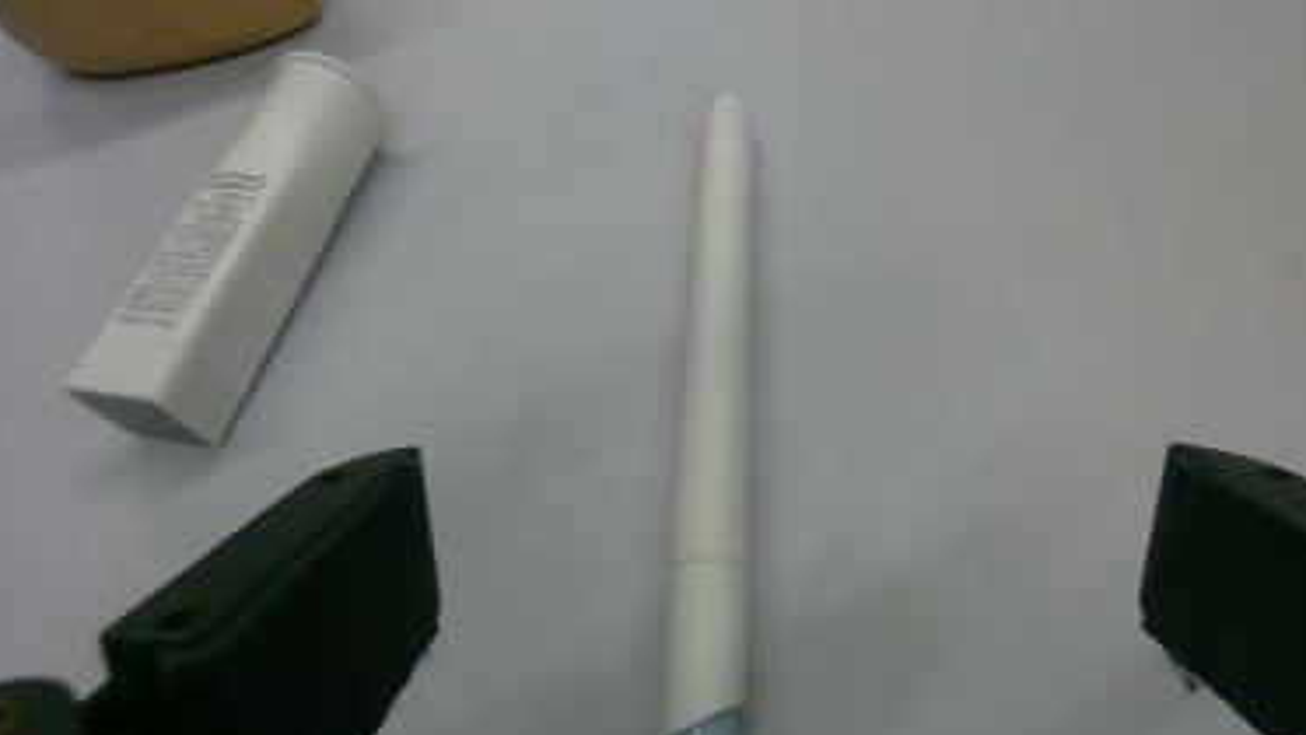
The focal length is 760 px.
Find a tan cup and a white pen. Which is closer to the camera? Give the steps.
Tan cup: pixel (138, 40), depth ≈ 19.6 cm
White pen: pixel (709, 544), depth ≈ 12.5 cm
Comparison: 12.5 < 19.6
Answer: white pen
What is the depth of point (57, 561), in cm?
13.5
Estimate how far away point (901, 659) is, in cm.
12.5
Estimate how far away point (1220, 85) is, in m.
0.199
